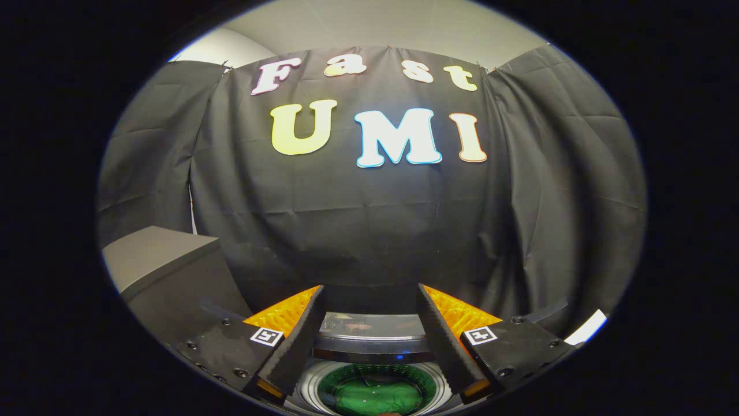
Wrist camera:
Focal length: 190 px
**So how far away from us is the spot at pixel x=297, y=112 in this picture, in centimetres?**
70.9 centimetres

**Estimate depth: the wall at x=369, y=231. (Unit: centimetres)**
77.3 centimetres

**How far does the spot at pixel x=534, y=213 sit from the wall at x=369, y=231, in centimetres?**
71.9 centimetres

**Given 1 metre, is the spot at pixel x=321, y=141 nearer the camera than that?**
Yes

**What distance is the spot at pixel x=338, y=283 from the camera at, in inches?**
30.8 inches

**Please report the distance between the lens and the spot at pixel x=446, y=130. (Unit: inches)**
29.2 inches

